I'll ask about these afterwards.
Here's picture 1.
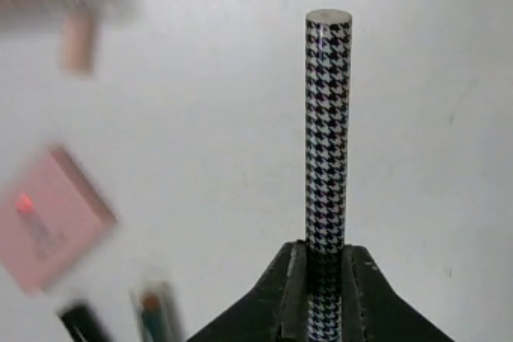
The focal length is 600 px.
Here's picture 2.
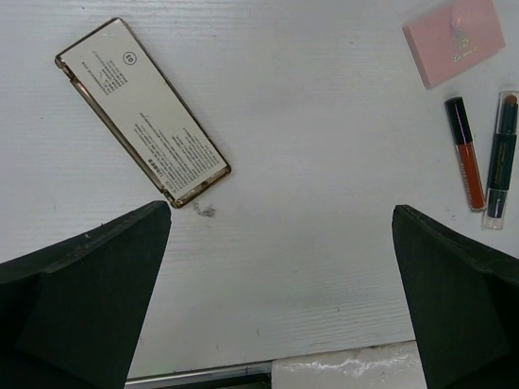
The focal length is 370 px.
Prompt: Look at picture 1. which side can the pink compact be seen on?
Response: left

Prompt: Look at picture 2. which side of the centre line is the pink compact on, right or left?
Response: right

